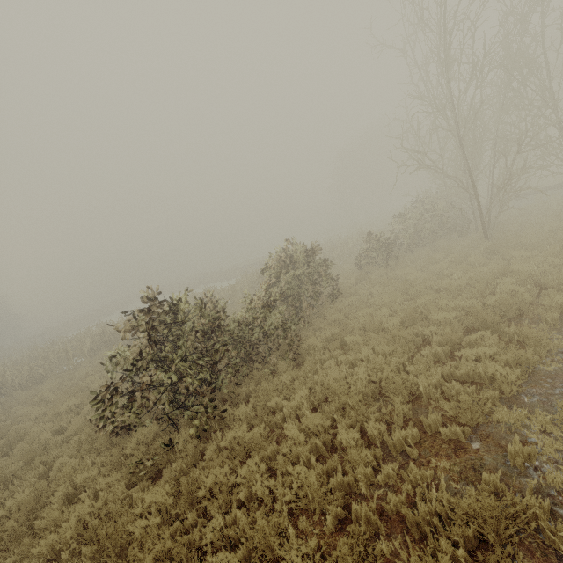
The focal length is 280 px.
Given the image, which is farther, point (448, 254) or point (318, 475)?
point (448, 254)

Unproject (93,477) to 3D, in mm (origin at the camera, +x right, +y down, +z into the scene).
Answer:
(-4206, 4384, 6305)

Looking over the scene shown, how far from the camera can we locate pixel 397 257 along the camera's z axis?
16.0 metres

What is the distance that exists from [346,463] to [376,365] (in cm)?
236

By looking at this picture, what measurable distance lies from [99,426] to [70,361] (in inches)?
571

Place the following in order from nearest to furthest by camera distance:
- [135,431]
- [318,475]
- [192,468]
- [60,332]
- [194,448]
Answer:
[318,475] < [192,468] < [194,448] < [135,431] < [60,332]

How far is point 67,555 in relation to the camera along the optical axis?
4.39m

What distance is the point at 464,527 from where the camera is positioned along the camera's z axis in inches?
125

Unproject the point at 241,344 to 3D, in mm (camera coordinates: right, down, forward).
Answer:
(-1234, 1939, 8680)

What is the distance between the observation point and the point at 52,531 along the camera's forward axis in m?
5.62

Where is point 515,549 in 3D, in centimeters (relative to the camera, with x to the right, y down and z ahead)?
(264, 301, 317)

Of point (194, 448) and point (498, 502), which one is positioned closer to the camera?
point (498, 502)

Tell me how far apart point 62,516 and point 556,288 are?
42.0 feet

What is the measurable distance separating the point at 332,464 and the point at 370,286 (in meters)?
9.76

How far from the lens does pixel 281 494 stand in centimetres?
454

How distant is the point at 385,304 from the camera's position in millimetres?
10641

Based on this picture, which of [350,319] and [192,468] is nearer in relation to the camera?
[192,468]

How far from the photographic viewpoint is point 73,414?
10.3 metres

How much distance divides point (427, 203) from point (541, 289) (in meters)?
10.8

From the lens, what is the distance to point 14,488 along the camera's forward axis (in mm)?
7008

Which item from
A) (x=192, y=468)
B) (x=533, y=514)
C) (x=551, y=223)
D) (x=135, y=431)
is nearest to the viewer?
(x=533, y=514)
